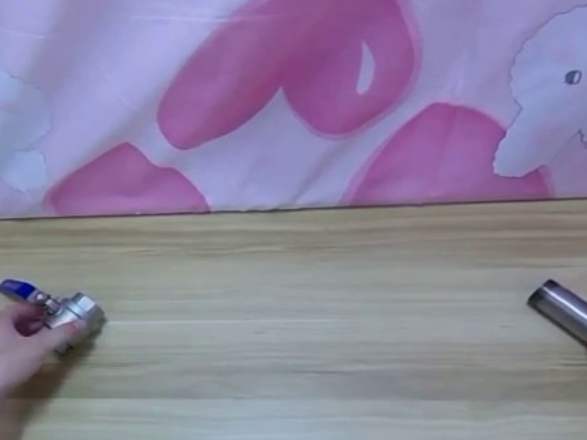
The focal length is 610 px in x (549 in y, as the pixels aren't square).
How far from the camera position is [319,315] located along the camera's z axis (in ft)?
1.978

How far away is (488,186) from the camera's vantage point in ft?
2.238

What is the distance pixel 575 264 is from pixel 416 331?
181mm

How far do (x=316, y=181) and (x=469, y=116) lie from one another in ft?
0.539

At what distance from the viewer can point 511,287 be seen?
0.631 metres

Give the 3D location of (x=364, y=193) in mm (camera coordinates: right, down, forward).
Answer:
(75, -30, 682)

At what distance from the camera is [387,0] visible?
1.791ft

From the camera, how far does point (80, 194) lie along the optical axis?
2.144 feet

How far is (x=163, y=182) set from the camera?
0.655 metres

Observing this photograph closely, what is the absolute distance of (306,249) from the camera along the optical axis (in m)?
0.664

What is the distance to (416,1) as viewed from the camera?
21.59 inches

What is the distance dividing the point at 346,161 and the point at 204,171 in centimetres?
14.9

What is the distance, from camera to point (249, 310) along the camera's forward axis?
0.608m

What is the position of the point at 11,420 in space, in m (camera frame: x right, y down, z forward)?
(-0.267, 0.211, 0.533)

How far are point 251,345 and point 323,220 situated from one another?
0.640 feet

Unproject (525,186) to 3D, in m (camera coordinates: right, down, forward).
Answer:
(0.240, -0.037, 0.685)
